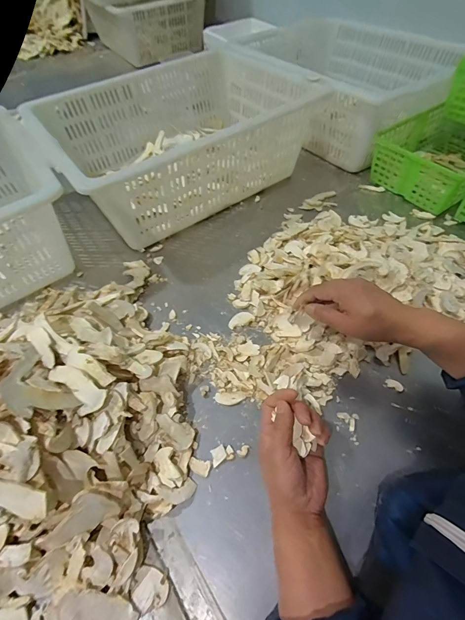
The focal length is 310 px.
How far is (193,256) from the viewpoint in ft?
2.113

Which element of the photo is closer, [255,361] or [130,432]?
[130,432]

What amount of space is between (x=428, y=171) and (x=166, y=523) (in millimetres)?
760

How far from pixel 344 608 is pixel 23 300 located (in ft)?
2.177

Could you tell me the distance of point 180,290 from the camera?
0.589 metres

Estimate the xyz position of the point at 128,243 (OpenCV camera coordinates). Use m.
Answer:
(-0.218, -0.140, 0.651)

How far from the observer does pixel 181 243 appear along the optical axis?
0.666 meters

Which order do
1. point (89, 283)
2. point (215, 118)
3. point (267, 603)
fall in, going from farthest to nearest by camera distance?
point (215, 118), point (89, 283), point (267, 603)

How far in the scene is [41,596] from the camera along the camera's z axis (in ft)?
1.117

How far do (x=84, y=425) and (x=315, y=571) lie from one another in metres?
0.292

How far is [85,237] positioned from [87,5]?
1516 mm

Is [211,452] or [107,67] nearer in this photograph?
[211,452]

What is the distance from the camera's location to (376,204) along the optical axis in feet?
2.322

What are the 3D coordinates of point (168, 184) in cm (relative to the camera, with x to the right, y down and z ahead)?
(-11.7, -22.9, 56.9)

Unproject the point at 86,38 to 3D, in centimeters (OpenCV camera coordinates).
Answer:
(-75.7, -140.3, 161.4)

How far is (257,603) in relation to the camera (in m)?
0.334

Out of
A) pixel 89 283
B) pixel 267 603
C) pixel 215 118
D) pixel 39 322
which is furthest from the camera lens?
pixel 215 118

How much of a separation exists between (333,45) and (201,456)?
4.125 feet

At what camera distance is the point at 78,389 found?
38.2cm

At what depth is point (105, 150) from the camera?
2.619 ft

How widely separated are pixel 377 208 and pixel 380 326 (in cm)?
42.7

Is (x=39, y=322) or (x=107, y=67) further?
(x=107, y=67)

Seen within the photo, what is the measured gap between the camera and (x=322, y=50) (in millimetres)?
1033
